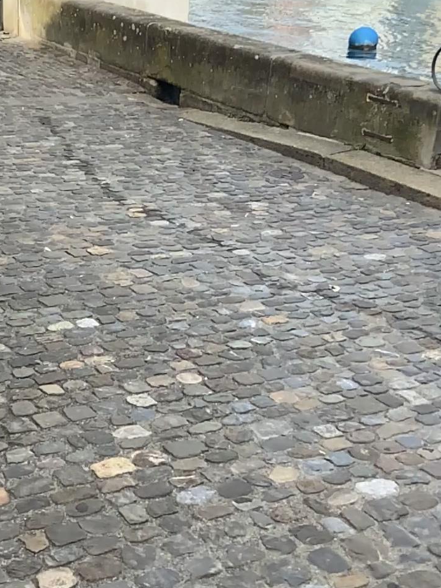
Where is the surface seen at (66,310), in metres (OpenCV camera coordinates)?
(-0.62, 0.07, 3.88)

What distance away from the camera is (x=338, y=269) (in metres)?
4.72

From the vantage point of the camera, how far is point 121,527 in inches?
100

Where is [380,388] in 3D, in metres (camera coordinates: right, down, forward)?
(0.56, 0.34, 3.54)

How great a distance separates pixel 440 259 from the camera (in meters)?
5.01

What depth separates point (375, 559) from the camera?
2552 mm

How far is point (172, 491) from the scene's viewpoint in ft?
8.98

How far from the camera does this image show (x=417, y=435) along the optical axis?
3232mm

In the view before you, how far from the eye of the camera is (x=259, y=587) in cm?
239

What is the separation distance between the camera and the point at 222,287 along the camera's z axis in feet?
14.2

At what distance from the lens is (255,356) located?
145 inches

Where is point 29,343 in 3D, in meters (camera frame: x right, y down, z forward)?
(-0.70, 0.18, 3.56)
